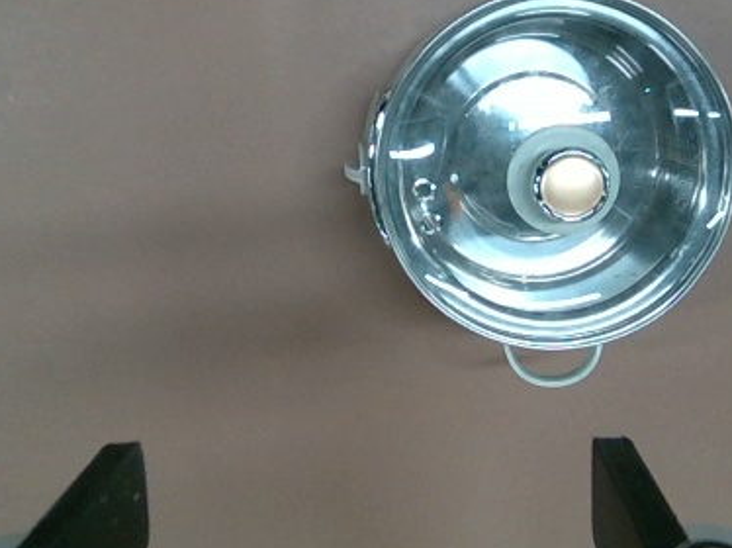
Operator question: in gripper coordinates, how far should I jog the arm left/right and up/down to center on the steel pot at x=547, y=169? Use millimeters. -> right: 89 mm, up: 31 mm
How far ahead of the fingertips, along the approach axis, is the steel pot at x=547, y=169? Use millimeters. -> roughly 292 mm
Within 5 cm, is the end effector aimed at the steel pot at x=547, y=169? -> nope
